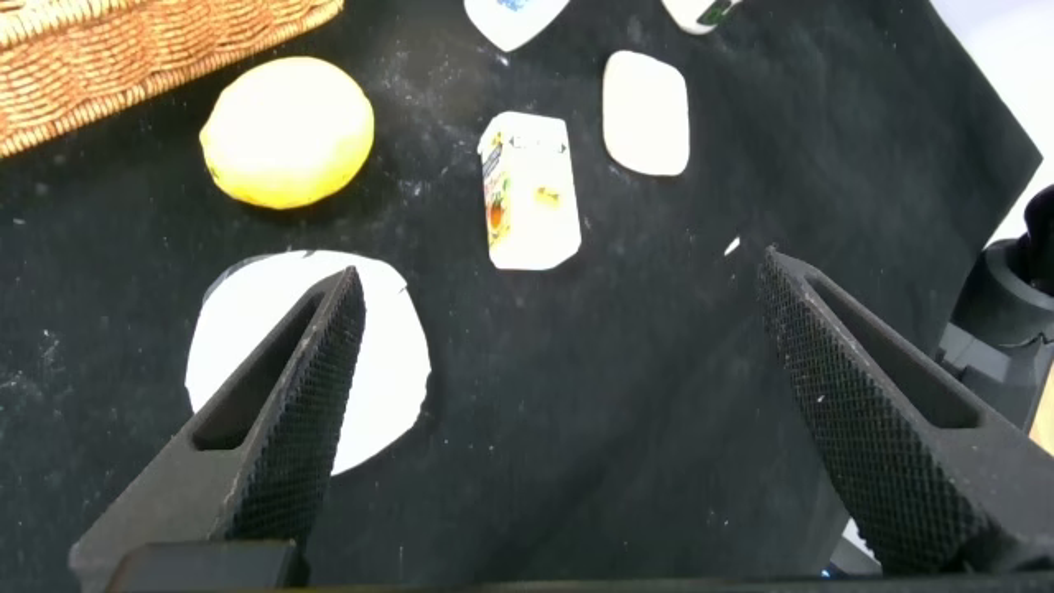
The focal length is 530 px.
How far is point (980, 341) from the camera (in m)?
0.51
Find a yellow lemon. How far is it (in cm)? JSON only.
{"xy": [287, 132], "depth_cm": 23.5}
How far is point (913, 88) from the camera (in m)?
0.54
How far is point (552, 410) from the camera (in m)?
0.30
